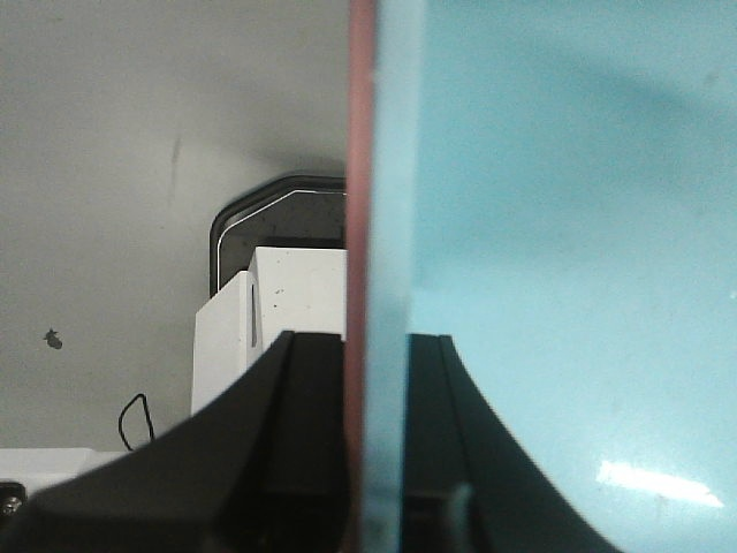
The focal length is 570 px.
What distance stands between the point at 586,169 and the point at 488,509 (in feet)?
0.40

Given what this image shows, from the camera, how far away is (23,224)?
980 millimetres

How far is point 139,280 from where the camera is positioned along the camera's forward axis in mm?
950

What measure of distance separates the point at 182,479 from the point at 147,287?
0.94 metres

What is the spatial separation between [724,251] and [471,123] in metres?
0.10

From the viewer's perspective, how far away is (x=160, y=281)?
952 mm

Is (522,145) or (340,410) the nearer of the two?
(340,410)

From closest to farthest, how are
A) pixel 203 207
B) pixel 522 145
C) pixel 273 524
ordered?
pixel 273 524, pixel 522 145, pixel 203 207

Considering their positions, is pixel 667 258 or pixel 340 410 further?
pixel 667 258

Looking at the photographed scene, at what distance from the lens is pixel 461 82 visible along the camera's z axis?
0.523ft

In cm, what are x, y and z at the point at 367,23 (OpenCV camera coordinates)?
(0.2, -3.3, 8.3)

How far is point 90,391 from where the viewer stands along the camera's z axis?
97.3cm

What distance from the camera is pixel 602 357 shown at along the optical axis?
0.18 m

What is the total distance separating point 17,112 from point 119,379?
1.591 ft

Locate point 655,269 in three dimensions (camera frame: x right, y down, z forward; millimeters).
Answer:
(92, 5, 174)

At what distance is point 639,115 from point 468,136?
51 millimetres

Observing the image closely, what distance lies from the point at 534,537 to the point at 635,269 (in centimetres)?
13.1

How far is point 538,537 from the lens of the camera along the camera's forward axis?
62 mm

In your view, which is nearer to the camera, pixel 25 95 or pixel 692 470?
pixel 692 470

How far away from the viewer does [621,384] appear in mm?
181

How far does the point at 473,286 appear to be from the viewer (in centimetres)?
16.6

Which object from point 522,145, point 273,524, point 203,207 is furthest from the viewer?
point 203,207

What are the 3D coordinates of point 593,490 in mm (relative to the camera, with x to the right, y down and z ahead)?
(78, 78, 187)
